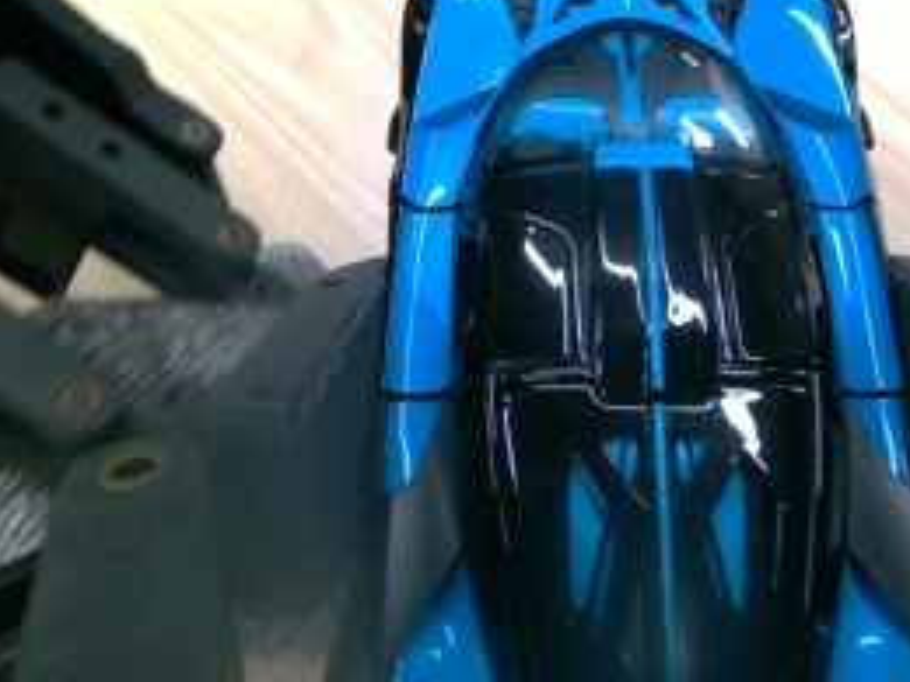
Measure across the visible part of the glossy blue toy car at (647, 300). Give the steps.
Real size ≈ 5.3 cm
Edge pixels: (391, 304), (888, 297)
Size in the image = sqrt((888 - 391)^2 + (304 - 297)^2) = 497 px
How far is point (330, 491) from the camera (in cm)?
6.9
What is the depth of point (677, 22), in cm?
9.6
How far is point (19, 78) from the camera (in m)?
0.121
